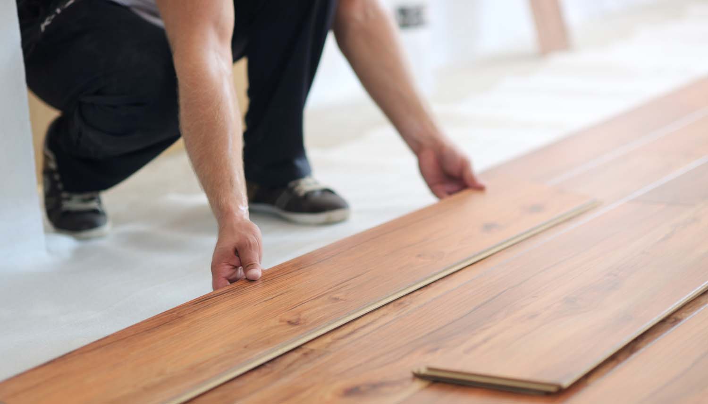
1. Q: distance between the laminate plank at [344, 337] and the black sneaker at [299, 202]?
0.81 metres
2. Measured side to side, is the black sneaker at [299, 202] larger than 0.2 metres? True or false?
false
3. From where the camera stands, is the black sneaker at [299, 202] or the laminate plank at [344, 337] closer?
the laminate plank
